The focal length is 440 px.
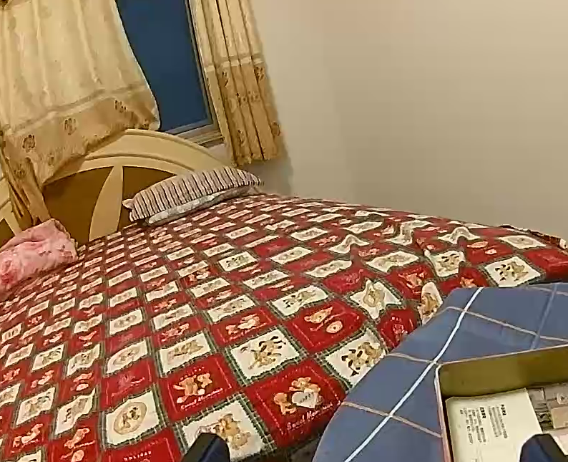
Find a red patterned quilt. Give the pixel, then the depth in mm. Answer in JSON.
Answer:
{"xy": [119, 372], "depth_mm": 612}

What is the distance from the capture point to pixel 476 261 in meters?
0.652

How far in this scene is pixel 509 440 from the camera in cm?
29.4

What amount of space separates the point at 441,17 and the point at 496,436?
1.906 metres

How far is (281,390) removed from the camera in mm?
470

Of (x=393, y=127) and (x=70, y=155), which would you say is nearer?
(x=70, y=155)

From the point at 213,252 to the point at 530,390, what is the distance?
96.7cm

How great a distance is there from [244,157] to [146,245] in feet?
3.121

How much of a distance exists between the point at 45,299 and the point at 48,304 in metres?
0.069

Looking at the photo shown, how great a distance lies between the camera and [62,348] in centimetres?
81.0

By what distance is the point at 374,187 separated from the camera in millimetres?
2598

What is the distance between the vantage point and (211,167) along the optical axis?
2333 millimetres

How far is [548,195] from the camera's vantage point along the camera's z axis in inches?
59.93

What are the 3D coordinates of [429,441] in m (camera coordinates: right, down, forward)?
(0.118, 0.174, 0.321)

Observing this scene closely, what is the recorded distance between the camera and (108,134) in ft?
6.925

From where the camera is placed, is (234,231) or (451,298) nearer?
(451,298)

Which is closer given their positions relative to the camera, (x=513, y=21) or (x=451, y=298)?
(x=451, y=298)

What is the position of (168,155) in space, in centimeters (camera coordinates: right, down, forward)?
(-61.3, -41.1, 225.3)
